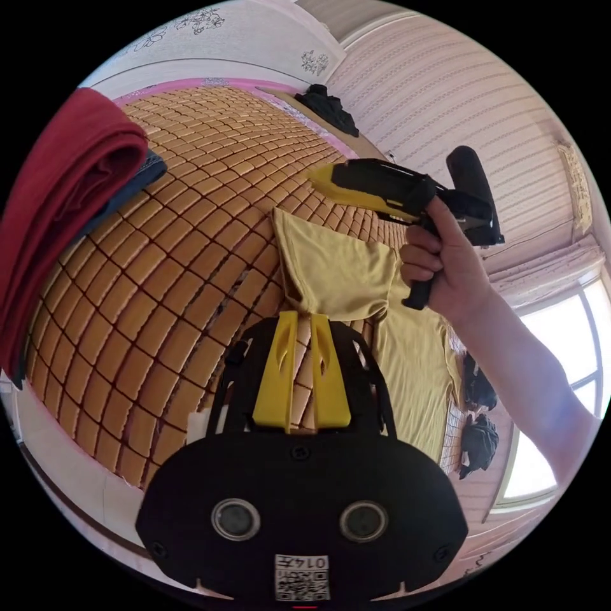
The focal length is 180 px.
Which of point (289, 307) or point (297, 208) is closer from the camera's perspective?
point (289, 307)

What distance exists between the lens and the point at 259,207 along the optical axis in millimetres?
203

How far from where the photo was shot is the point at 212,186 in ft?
0.555

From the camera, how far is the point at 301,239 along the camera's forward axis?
22.7 cm

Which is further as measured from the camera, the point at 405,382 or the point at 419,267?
the point at 405,382

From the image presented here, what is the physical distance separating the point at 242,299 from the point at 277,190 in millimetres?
185

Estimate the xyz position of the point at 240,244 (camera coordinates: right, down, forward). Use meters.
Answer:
(-0.071, -0.073, 0.175)

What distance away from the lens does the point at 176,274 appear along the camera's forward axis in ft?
0.435

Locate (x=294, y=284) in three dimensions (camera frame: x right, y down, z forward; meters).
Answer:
(-0.014, -0.032, 0.199)

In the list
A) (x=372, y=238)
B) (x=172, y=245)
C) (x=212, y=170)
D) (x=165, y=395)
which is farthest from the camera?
(x=372, y=238)

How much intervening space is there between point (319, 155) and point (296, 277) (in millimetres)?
404

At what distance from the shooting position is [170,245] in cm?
13.3

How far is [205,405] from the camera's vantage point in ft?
0.396

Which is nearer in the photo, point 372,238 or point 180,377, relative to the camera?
point 180,377

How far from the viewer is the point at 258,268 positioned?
0.180 metres

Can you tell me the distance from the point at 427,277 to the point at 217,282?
0.631 ft

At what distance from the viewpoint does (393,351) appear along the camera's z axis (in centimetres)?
28.4

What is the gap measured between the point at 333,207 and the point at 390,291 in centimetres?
19.3

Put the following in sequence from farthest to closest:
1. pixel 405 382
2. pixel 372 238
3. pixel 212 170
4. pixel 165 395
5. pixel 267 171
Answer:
pixel 372 238 > pixel 405 382 > pixel 267 171 > pixel 212 170 > pixel 165 395

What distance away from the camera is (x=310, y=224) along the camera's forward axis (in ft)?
0.794

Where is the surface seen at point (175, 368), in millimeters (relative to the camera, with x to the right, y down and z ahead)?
(-105, 44, 115)

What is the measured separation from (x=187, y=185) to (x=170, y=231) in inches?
2.86

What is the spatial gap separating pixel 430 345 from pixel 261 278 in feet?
1.539
